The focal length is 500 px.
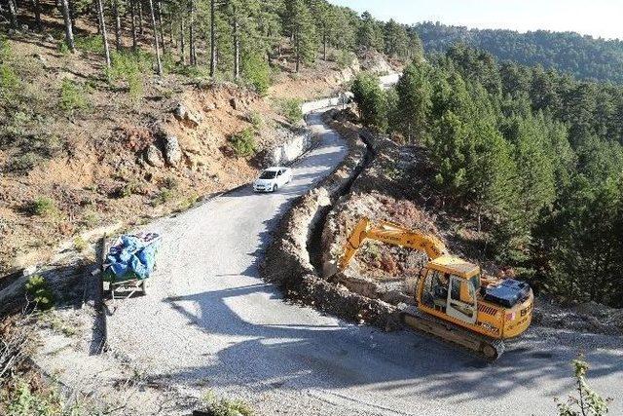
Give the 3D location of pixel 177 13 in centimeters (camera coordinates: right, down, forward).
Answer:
(-1469, -2136, 5475)

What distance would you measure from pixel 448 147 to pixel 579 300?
1422cm

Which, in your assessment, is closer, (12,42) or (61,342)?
(61,342)

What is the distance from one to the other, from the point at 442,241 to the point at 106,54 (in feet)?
97.7

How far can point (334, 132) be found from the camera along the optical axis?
186 ft

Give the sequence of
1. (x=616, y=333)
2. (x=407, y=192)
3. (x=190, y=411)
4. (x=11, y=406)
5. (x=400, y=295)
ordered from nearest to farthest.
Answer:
(x=11, y=406), (x=190, y=411), (x=616, y=333), (x=400, y=295), (x=407, y=192)

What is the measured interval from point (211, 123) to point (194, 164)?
5728mm

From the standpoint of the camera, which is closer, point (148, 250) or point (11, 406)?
point (11, 406)

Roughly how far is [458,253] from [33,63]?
33.9 meters

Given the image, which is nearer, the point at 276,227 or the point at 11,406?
the point at 11,406

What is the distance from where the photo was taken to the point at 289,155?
1770 inches

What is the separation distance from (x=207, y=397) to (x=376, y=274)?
49.6 ft

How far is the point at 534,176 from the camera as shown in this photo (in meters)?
44.2

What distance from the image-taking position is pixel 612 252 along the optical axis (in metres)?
30.9

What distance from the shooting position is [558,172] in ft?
199

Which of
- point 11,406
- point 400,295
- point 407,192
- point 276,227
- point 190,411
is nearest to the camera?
point 11,406

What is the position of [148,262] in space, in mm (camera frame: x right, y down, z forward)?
(-6673, 2231, 20422)

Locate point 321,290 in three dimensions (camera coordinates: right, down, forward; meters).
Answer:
(0.41, 3.33, 20.11)

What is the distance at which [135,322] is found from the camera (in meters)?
18.8

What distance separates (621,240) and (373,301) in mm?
19980

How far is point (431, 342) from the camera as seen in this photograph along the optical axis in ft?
56.9

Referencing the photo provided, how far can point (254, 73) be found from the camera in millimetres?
58656

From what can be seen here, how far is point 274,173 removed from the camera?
35.1 m
